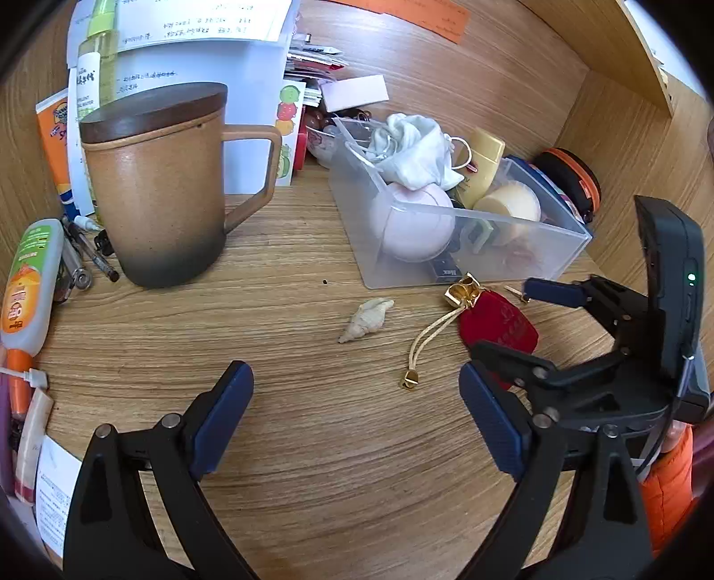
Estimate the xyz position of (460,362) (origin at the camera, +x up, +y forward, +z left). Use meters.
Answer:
(-0.049, 0.169, -0.069)

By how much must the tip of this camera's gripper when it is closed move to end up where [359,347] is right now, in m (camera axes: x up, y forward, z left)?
(0.000, 0.030, -0.001)

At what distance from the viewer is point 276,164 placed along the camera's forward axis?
14.7cm

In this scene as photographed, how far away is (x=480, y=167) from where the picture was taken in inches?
9.74

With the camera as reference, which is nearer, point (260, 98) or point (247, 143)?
point (260, 98)

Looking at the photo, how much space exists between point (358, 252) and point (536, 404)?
15.3 centimetres

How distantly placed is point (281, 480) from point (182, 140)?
16.2 centimetres

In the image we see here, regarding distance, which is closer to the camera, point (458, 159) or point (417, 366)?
point (417, 366)

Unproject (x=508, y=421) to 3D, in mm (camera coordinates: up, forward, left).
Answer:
(-41, 68, -47)

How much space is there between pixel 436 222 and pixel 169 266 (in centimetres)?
15.9

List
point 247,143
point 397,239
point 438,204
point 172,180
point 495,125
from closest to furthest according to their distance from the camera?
point 172,180 < point 397,239 < point 438,204 < point 247,143 < point 495,125

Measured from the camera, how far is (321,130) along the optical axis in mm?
253

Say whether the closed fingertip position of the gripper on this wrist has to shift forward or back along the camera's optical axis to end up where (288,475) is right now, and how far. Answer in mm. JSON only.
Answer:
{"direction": "back", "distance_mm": 27}

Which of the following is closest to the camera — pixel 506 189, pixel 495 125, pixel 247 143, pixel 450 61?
pixel 247 143

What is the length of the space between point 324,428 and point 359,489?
37 mm

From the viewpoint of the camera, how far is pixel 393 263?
0.176 meters

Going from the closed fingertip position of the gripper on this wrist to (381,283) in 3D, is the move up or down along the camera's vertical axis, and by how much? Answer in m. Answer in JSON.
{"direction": "up", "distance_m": 0.039}

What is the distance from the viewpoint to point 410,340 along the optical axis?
0.173 m

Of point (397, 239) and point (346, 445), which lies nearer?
point (346, 445)

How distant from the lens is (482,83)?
30.7cm

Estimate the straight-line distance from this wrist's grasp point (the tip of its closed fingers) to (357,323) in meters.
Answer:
0.032

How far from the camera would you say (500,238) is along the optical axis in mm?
179

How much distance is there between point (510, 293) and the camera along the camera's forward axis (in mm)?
233

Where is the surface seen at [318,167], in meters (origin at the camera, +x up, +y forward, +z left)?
(0.143, 0.300, 0.045)

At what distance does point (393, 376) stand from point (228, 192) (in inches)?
8.50

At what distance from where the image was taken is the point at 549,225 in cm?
18.6

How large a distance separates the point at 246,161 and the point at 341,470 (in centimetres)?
24.6
